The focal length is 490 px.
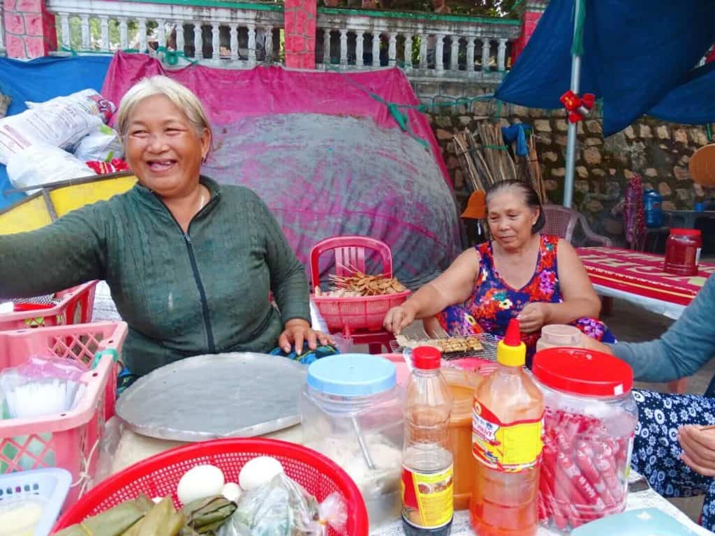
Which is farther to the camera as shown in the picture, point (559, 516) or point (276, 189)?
point (276, 189)

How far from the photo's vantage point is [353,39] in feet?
24.0

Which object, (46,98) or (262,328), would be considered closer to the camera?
(262,328)

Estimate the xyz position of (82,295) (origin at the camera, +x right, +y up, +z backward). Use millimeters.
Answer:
(-1079, -108, -1914)

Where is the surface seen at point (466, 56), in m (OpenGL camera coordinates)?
(1.67, 3.25, -7.53)

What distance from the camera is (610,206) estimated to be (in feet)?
24.8

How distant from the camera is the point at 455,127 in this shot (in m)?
7.17

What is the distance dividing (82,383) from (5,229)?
2.34m

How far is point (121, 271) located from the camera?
1532mm

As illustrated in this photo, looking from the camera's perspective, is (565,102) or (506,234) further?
(565,102)

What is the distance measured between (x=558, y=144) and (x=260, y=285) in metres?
6.99

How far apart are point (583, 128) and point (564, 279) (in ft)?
20.4

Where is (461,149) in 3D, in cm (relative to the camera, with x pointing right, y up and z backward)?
(148, 169, -693)

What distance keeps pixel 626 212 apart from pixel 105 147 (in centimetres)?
650

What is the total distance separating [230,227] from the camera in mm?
1676

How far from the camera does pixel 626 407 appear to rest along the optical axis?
0.82 metres

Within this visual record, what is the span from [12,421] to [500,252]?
2.23 m

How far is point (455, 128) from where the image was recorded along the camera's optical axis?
23.5 ft

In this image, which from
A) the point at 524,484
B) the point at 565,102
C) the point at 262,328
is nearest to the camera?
the point at 524,484

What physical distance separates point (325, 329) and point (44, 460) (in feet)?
4.84

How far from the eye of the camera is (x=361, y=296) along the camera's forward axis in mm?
2766

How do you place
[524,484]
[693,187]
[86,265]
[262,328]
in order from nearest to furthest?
[524,484]
[86,265]
[262,328]
[693,187]

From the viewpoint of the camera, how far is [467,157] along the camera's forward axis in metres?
6.87
